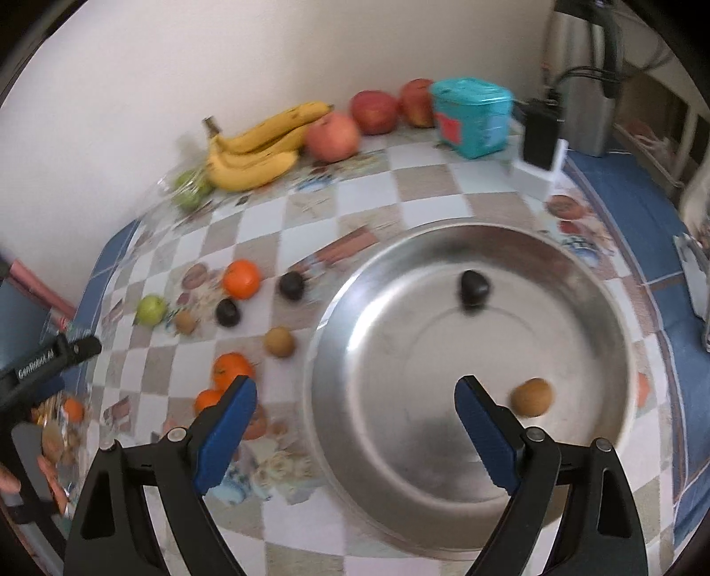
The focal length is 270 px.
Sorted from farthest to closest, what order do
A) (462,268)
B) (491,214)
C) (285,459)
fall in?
(491,214) > (462,268) > (285,459)

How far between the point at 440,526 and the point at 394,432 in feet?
0.245

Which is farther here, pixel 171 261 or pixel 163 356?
pixel 171 261

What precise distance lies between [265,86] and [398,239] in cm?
39.3

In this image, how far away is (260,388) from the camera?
0.701 feet

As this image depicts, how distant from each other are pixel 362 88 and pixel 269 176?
22.4 centimetres

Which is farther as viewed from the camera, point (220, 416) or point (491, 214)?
point (491, 214)

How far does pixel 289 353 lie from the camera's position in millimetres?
213

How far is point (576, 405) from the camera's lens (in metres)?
0.135

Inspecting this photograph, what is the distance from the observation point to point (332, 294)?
0.646ft

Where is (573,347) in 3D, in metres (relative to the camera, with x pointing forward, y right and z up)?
(0.153, 0.164, -0.032)

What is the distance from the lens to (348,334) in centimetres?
20.1

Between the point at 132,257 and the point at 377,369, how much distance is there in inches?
21.28

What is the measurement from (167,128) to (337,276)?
1.650 feet

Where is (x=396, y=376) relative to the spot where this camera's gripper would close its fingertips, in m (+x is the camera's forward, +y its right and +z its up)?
(0.060, 0.029, -0.015)

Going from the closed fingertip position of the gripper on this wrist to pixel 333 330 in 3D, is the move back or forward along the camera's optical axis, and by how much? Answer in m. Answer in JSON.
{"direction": "forward", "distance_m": 0.063}

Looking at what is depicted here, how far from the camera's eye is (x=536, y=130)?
0.172 metres

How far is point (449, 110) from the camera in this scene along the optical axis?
236 mm

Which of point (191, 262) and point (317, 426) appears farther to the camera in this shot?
point (191, 262)

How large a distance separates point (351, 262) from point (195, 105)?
0.452 meters

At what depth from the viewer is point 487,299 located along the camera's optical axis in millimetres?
194

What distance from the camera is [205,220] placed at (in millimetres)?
362

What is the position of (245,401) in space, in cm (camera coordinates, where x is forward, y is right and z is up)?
(9.9, -4.4, -3.9)

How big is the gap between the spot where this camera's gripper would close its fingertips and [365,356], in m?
0.072

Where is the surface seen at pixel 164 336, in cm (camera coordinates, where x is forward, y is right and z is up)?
(28.0, -23.7, -4.0)

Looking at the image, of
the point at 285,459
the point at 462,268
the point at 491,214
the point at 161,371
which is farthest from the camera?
the point at 161,371

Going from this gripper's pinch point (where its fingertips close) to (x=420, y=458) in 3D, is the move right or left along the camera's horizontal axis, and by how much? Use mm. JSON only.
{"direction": "right", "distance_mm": 43}
